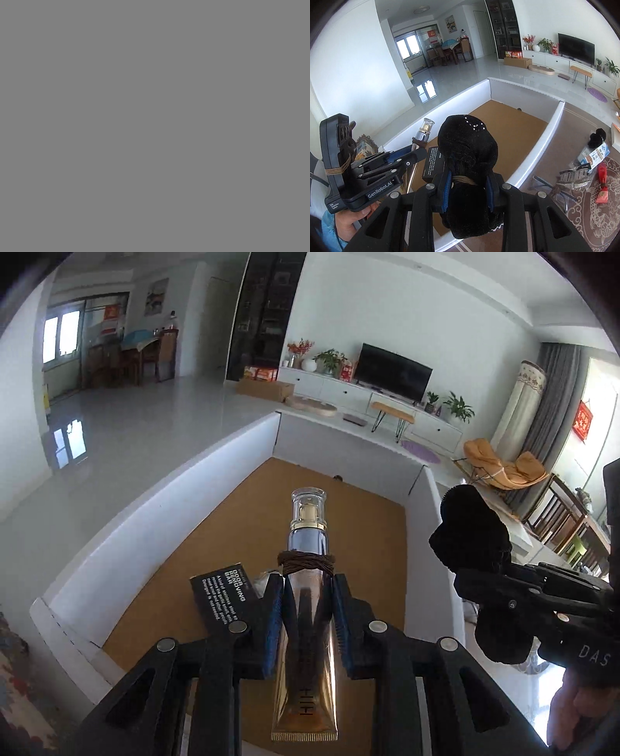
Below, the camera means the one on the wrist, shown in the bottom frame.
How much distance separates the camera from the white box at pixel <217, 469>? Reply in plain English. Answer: In this image, the depth of the white box at pixel <217, 469> is roughly 293 millimetres.
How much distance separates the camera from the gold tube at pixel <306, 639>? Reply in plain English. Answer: In this image, the depth of the gold tube at pixel <306, 639> is roughly 97 millimetres.
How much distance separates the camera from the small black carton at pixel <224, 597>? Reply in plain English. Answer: In this image, the depth of the small black carton at pixel <224, 597> is roughly 197 millimetres.
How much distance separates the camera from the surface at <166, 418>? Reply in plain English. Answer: In this image, the depth of the surface at <166, 418> is roughly 1914 millimetres.
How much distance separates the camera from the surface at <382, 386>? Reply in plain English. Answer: In this image, the depth of the surface at <382, 386> is roughly 2422 millimetres.
